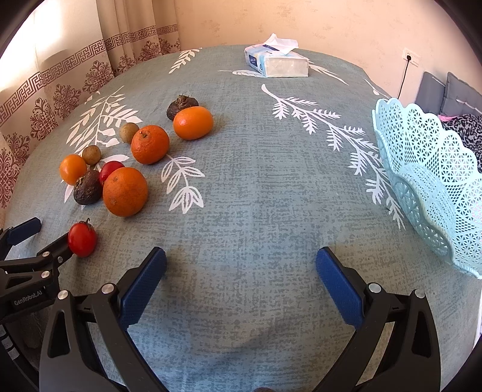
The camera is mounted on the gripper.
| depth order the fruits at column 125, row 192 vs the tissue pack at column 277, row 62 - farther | The tissue pack |
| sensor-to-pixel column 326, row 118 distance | 20.1 cm |
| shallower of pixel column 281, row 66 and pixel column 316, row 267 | Pixel column 316, row 267 |
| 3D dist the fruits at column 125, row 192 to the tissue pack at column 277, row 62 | 31.2 cm |
